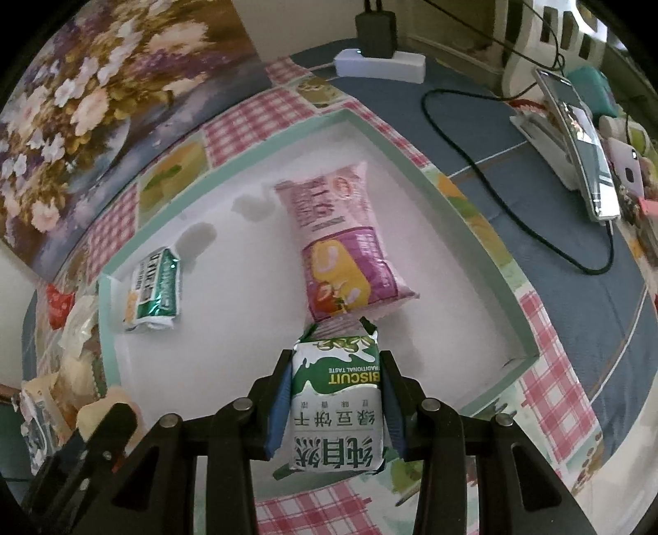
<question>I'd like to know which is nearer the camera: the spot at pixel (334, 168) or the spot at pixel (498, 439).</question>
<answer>It looks like the spot at pixel (498, 439) is nearer.</answer>
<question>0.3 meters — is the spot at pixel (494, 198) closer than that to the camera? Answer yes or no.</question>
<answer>yes</answer>
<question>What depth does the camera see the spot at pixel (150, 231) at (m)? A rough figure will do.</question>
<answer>Roughly 0.19 meters.</answer>
